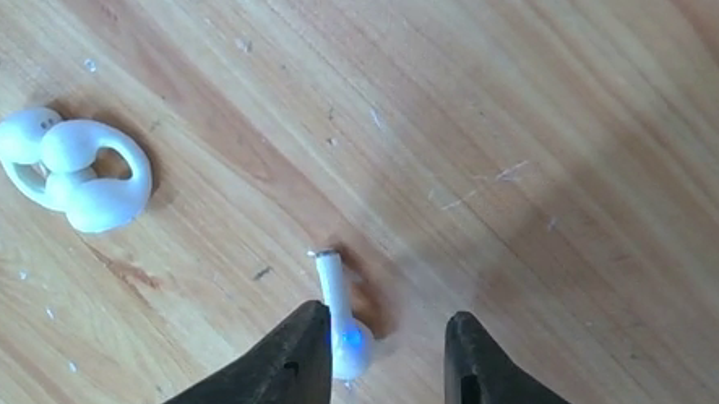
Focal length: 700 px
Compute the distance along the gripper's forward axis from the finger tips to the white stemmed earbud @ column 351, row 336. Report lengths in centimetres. 0.6 centimetres.
